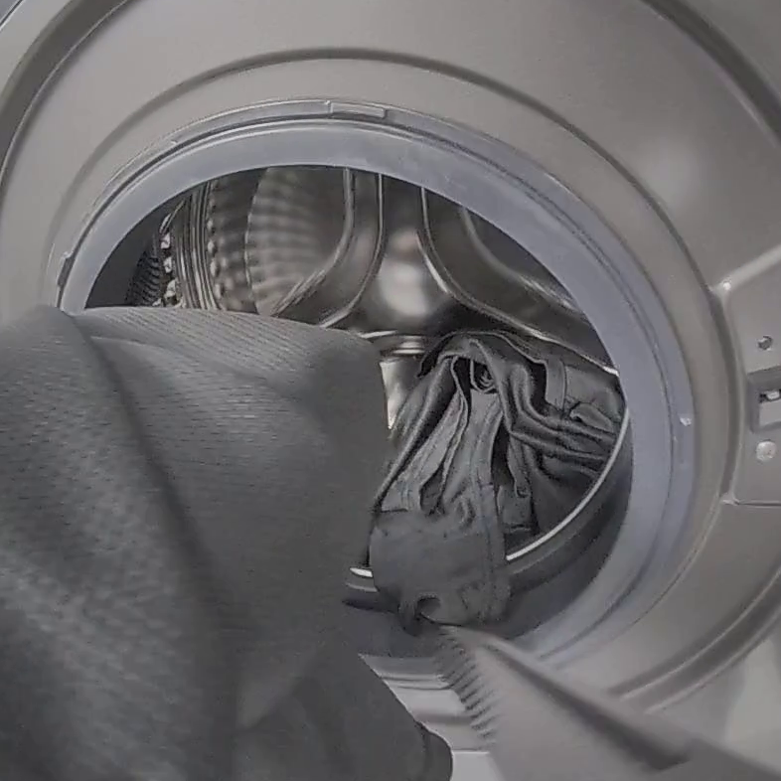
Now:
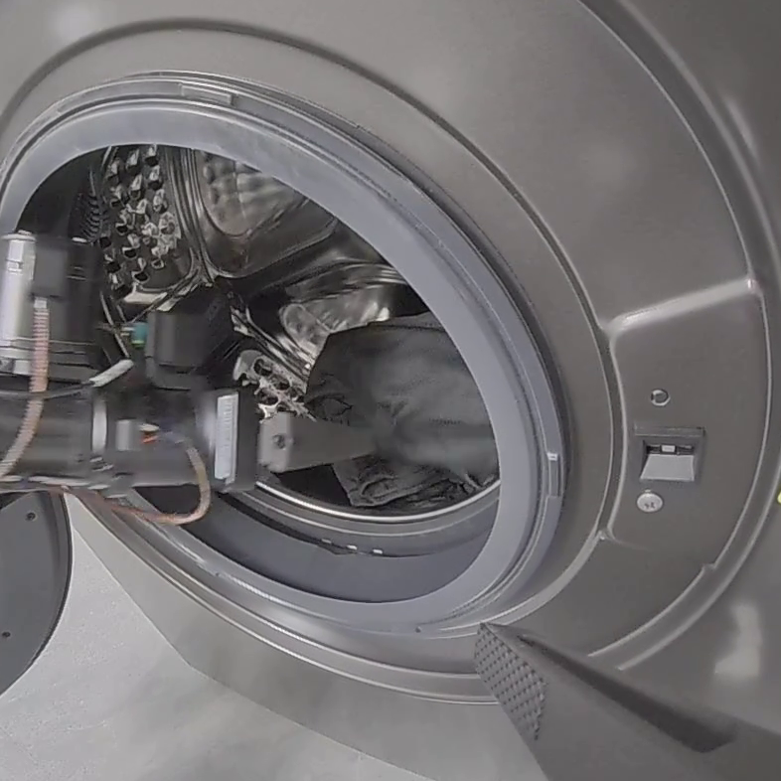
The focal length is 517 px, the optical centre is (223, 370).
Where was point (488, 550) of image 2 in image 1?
[621, 546]
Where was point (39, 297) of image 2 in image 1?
moved
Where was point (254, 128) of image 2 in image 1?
[402, 139]
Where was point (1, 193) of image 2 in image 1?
[82, 240]
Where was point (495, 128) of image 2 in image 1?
[616, 128]
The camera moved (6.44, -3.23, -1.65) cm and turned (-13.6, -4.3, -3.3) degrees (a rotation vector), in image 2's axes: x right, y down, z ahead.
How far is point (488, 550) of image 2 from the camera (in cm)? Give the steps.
Same point in image 1: (621, 546)
Lens distortion: too large to triangulate
Depth by eye ≈ 19.2 cm
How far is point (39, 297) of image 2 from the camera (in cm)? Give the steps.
Same point in image 1: it moved, so can't triangulate
Depth by eye ≈ 22.4 cm
